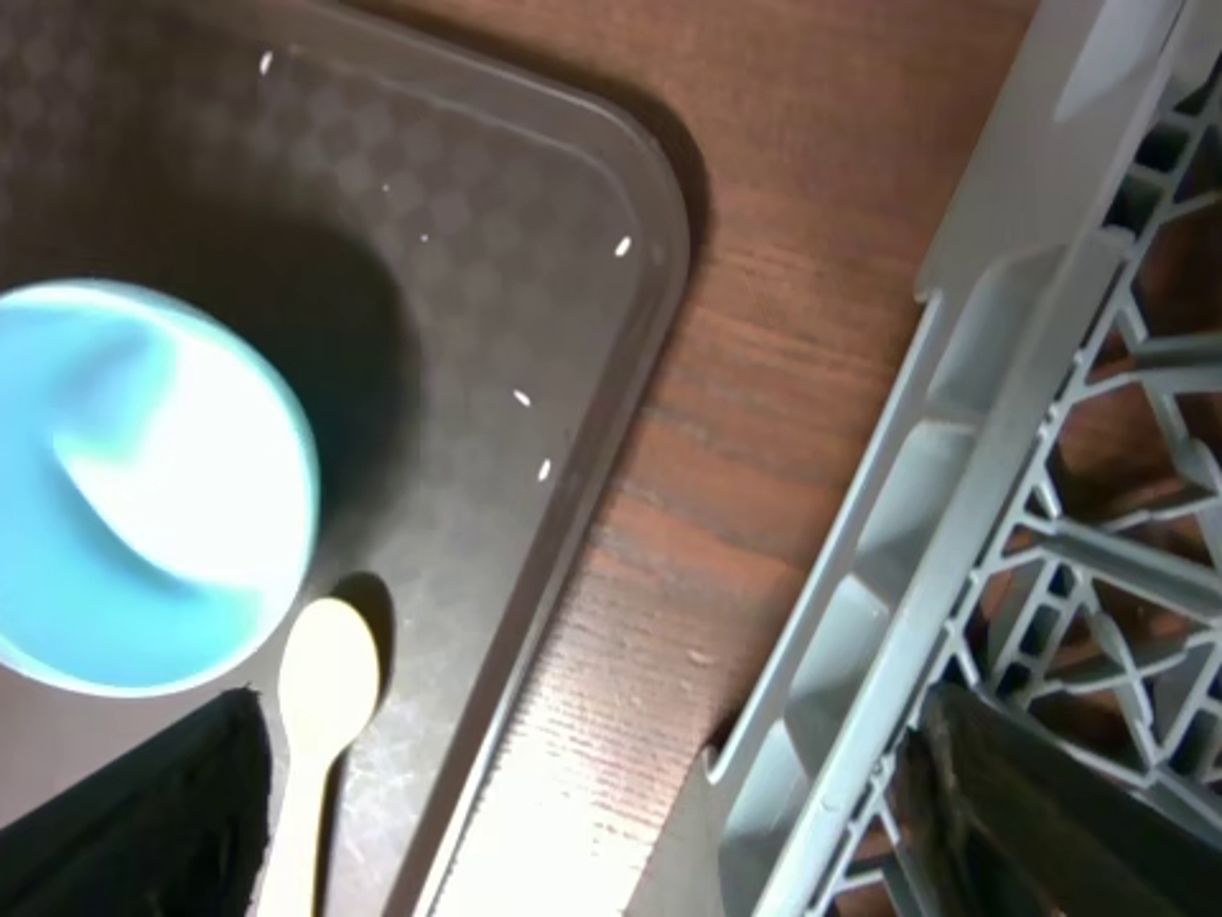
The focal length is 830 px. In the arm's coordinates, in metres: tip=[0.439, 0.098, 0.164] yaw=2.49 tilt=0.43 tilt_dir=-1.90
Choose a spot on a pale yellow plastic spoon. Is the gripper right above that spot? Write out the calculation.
Pale yellow plastic spoon: pixel (332, 658)
Spot straight below the gripper: (653, 550)
Gap right in the image ~ -0.104 m
Gap up in the image ~ -0.037 m
Image right, in the arm's axes = (cos(yaw), sin(yaw)) = (cos(2.49), sin(2.49)) = (-0.795, 0.606)
Image up, in the arm's axes = (-sin(yaw), cos(yaw)) = (-0.606, -0.795)
Move = gap right * image right + gap up * image up = -0.104 * (-0.795, 0.606) + (-0.037) * (-0.606, -0.795) = (0.105, -0.034) m
Target = tip + move = (0.439, 0.098) + (0.105, -0.034) = (0.544, 0.064) m
Length of the move = sqrt(0.105**2 + (-0.034)**2) = 0.110 m
Lined up (within 0.02 m)? 0.110 >= 0.02, so no
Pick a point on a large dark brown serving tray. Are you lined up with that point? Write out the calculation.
Large dark brown serving tray: pixel (370, 192)
Spot straight below the gripper: (653, 550)
Gap right in the image ~ -0.094 m
Gap up in the image ~ 0.116 m
Image right, in the arm's axes = (cos(yaw), sin(yaw)) = (cos(2.49), sin(2.49)) = (-0.795, 0.606)
Image up, in the arm's axes = (-sin(yaw), cos(yaw)) = (-0.606, -0.795)
Move = gap right * image right + gap up * image up = -0.094 * (-0.795, 0.606) + 0.116 * (-0.606, -0.795) = (0.004, -0.149) m
Target = tip + move = (0.439, 0.098) + (0.004, -0.149) = (0.443, -0.051) m
Length of the move = sqrt(0.004**2 + (-0.149)**2) = 0.149 m
Lined up (within 0.02 m)? 0.149 >= 0.02, so no
